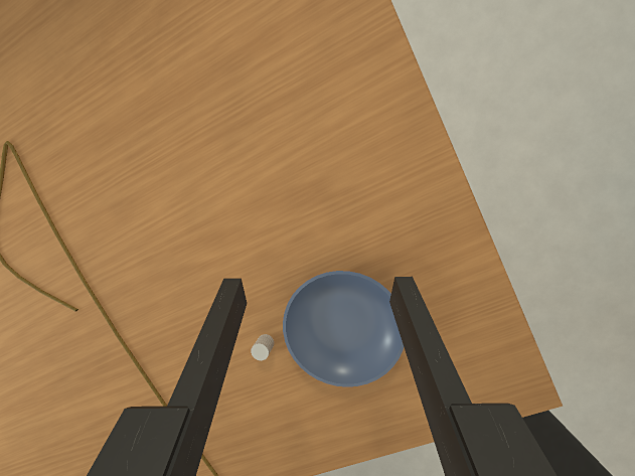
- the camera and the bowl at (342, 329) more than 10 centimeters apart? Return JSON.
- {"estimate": true}
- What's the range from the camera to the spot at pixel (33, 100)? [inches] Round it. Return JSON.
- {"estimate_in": 11}
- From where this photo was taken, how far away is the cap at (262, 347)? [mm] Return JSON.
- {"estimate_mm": 251}
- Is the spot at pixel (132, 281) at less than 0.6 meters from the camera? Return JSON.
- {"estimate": true}
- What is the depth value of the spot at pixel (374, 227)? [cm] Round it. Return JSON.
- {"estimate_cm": 24}
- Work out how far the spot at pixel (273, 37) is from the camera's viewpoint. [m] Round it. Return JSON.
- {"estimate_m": 0.23}
